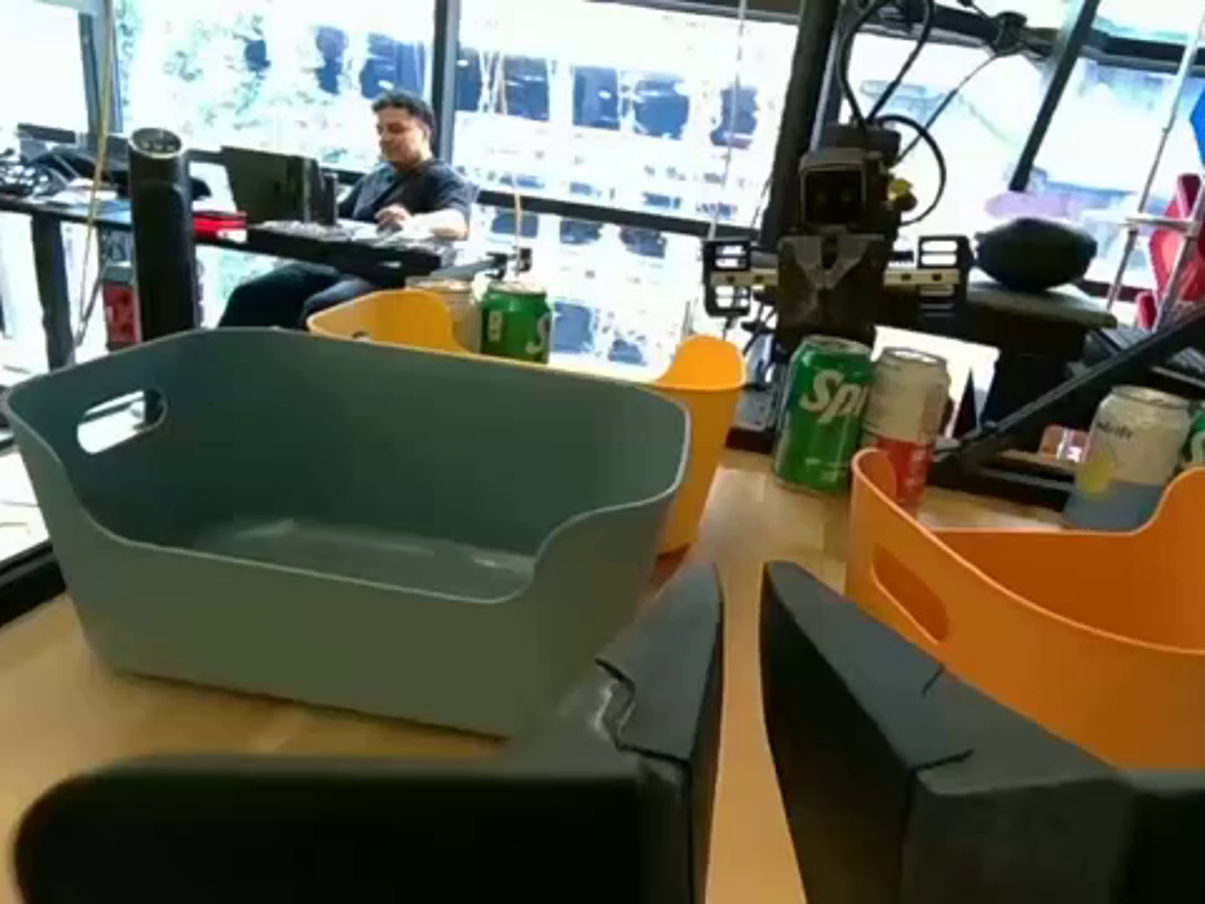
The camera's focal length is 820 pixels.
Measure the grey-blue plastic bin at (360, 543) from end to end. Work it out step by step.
True size: about 24.3 cm
Endpoints: (25, 466), (648, 574)
Size in the image = sqrt((648 - 25)^2 + (574 - 466)^2) = 632 px
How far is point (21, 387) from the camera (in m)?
0.33
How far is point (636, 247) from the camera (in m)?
3.28
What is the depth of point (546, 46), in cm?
310.9
